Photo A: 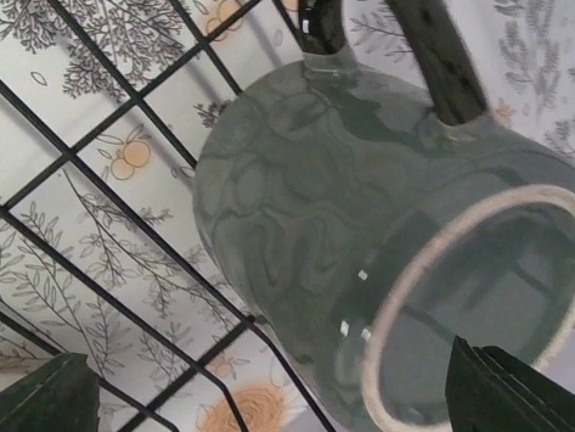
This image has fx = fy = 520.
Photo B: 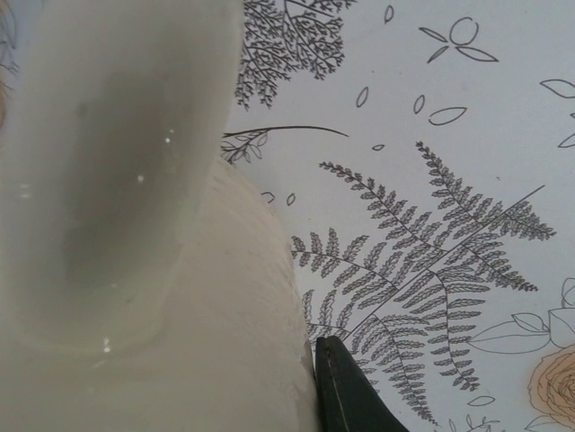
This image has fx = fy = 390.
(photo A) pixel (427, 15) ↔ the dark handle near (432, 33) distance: 0.4 cm
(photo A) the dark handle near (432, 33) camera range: 11.0 cm
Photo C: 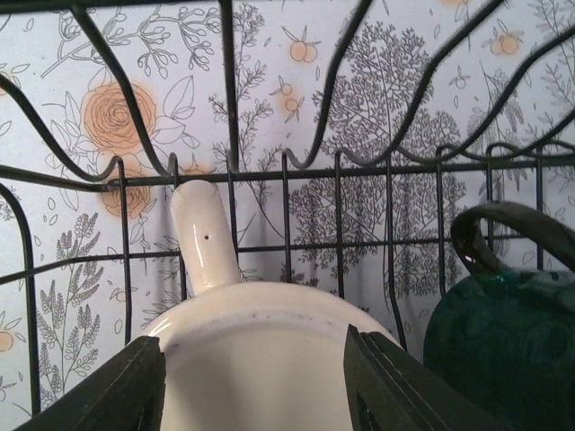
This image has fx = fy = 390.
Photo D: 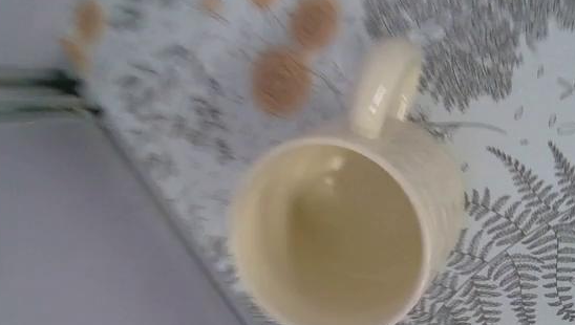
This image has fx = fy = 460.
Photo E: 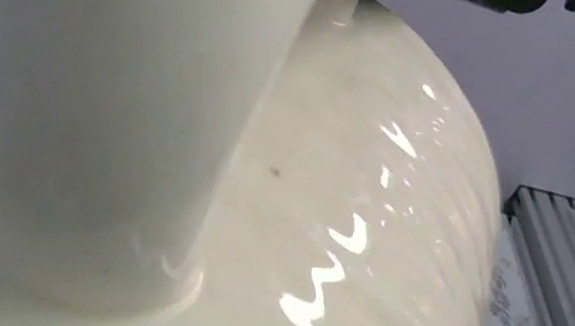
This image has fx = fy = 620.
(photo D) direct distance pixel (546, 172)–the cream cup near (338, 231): 11.7 cm
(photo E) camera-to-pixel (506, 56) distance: 66.5 cm
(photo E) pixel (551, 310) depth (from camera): 62.2 cm
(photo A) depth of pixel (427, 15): 11.0 cm
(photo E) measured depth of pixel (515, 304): 61.0 cm
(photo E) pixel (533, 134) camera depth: 72.7 cm
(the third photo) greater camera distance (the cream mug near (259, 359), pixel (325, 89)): Pixel (325, 89)
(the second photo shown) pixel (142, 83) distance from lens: 10.9 cm
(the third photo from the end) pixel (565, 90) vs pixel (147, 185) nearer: Pixel (147, 185)
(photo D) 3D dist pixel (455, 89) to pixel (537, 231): 8.5 cm
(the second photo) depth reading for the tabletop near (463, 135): 10.8 cm
